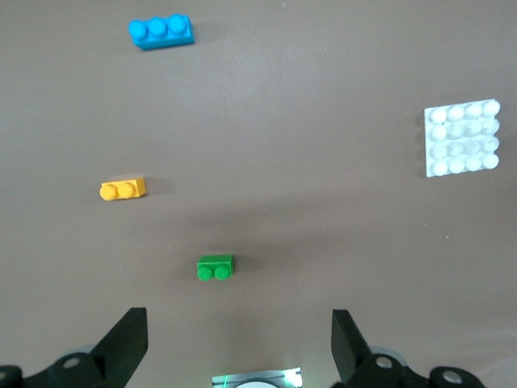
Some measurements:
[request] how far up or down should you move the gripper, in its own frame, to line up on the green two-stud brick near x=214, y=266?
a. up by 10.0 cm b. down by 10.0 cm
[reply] b
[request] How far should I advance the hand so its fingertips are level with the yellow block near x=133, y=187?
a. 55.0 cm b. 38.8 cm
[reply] b
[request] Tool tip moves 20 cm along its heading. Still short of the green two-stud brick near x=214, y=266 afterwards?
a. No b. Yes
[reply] b
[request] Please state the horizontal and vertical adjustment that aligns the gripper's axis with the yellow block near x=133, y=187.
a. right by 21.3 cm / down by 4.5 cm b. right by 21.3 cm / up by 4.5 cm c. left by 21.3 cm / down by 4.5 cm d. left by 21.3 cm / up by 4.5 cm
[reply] d
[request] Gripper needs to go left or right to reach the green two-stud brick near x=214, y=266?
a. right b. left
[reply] b
